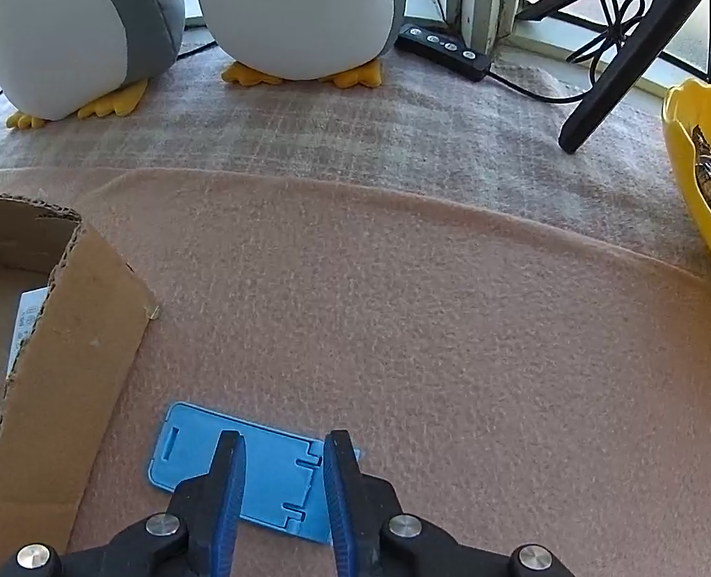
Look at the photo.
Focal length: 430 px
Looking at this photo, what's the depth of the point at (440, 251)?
18.9 cm
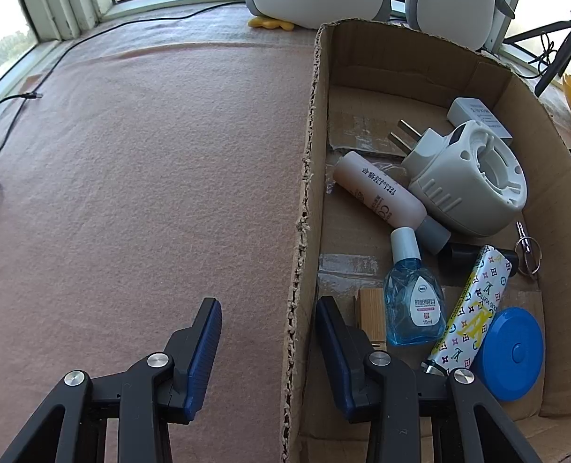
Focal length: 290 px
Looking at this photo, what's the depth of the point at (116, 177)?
16.9 cm
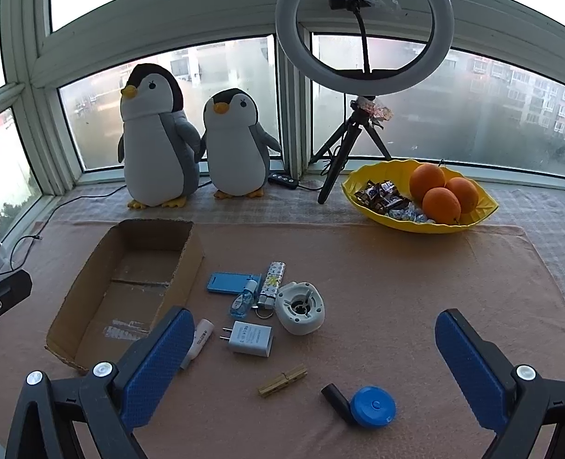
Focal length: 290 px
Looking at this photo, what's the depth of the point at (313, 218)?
51.5 cm
